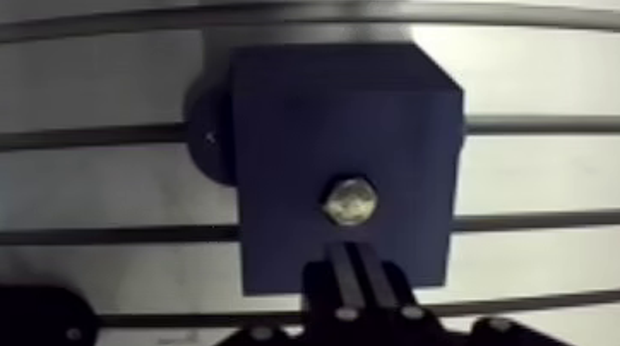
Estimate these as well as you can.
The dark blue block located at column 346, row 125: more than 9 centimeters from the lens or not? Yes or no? Yes
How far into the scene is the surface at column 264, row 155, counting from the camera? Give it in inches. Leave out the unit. 8
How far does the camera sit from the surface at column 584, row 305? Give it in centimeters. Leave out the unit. 34
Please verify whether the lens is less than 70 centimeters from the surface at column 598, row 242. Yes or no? Yes
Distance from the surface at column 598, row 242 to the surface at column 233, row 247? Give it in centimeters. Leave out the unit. 19
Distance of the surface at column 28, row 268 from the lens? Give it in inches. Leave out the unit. 12
